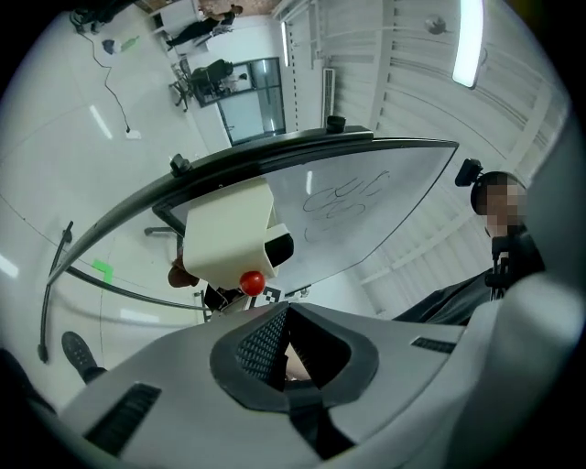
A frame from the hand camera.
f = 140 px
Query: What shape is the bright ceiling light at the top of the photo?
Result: A long, narrow strip
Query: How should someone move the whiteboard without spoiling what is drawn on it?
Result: Hold it by its dark frame and keep hands off the marked surface.
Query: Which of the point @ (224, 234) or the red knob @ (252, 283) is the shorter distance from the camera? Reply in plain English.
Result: It's the point @ (224, 234).
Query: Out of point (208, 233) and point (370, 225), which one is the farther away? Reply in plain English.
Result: Point (370, 225).
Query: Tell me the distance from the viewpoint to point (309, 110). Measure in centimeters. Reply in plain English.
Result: I'd say 295.3 centimetres.
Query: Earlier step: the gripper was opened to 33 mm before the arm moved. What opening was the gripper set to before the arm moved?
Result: 33 mm
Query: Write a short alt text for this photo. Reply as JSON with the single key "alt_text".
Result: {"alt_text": "Fisheye view from a robot or gripper camera in a bright white room, with a whiteboard and people nearby"}
